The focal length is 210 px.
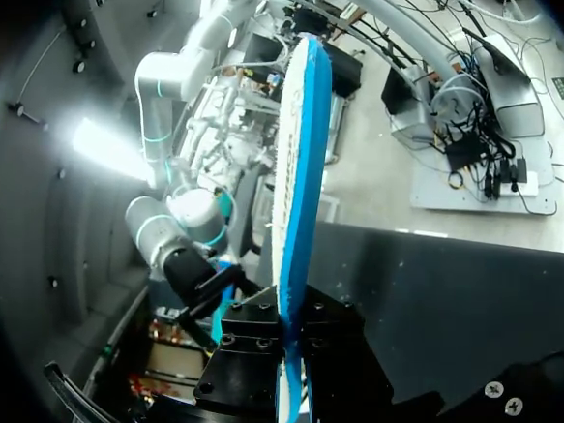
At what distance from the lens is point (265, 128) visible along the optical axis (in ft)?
12.36

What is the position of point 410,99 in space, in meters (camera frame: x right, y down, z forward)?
(0.601, -0.535, 0.719)

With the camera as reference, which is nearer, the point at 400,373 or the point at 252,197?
the point at 400,373

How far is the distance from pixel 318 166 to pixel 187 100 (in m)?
0.50

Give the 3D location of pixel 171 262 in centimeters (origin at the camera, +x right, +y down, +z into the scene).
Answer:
(-17.1, 7.8, 27.6)

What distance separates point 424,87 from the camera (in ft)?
2.21

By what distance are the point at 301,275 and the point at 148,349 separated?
5.21 meters

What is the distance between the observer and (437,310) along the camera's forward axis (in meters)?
0.16

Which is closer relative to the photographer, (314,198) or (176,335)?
(314,198)

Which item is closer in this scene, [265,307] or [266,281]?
[265,307]

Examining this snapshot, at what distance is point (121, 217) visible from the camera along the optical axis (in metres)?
3.46

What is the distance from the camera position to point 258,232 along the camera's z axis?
4.901ft

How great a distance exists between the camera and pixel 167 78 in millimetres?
354

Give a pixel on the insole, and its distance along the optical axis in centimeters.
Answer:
[299,179], 6.2 centimeters

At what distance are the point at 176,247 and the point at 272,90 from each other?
2.28m

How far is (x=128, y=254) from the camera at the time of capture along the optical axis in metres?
4.01

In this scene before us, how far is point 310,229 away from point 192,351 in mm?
4830

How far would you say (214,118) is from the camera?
5.324ft
